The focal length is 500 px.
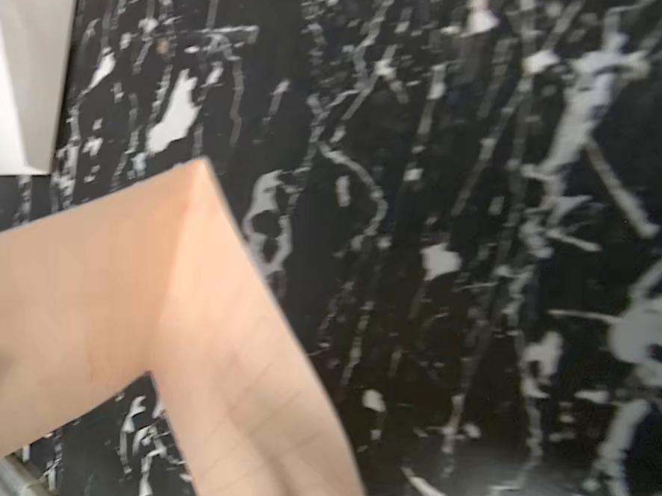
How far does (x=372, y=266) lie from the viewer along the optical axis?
0.648ft

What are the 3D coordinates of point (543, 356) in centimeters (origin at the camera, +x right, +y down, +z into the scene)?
(5.9, 3.1, 17.1)

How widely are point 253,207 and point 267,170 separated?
1.6 centimetres

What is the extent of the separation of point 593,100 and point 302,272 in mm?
102

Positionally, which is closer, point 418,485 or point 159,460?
point 418,485

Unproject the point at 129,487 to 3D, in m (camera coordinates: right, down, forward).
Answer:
(-0.105, 0.119, 0.241)

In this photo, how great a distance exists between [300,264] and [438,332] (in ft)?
0.19

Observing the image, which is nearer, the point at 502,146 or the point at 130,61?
the point at 502,146

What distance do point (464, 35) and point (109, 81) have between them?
19.7 cm

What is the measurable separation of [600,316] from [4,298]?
16.1cm

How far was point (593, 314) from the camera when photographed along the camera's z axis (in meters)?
0.17

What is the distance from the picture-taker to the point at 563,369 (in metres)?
0.17

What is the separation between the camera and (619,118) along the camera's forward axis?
6.77 inches

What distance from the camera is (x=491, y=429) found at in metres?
0.17

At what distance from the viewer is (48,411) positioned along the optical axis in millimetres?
138

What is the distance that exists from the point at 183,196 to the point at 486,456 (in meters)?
0.12

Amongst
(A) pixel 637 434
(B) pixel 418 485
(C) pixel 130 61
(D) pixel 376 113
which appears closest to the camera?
(A) pixel 637 434

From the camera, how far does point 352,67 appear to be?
212 mm

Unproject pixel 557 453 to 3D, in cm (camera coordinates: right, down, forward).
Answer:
(6.2, 5.6, 16.6)

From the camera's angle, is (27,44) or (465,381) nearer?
(465,381)

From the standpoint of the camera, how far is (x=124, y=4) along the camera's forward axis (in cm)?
28.4

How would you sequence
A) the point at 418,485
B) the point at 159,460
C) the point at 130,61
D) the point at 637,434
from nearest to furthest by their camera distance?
1. the point at 637,434
2. the point at 418,485
3. the point at 159,460
4. the point at 130,61

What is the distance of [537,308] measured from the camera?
17.4cm
